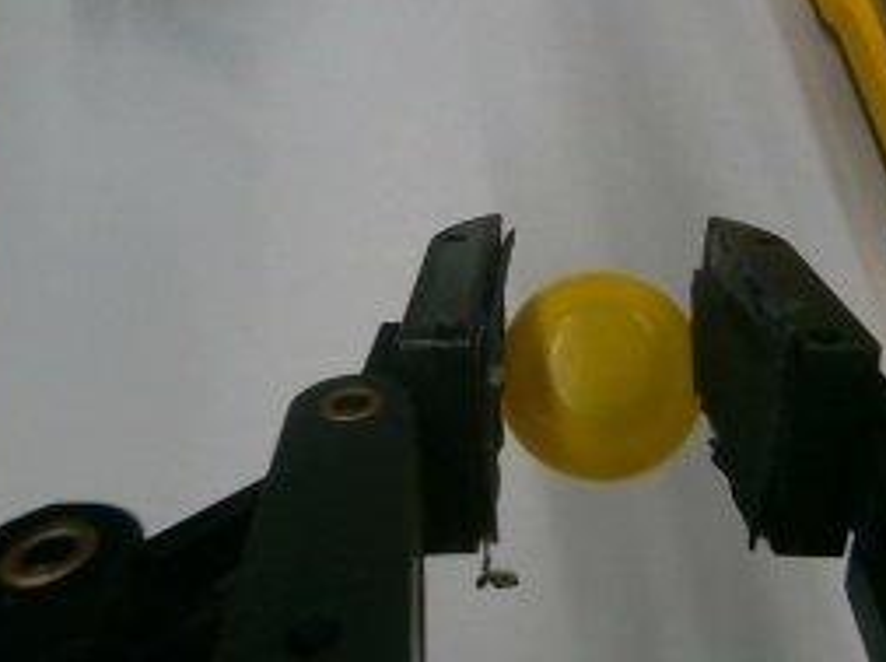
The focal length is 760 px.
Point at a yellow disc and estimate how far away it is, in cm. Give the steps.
Location: (597, 359)
Opposite edges: (602, 274), (602, 478)
Size in the image = 478 - 274 = 204 px
Actual size ≈ 2.2 cm
Distance from the camera = focal length · actual size / size in the image = 760 · 2.2 / 204 = 8.2 cm
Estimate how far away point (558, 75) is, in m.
0.32
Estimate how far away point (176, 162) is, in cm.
28.3
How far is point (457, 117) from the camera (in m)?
0.31
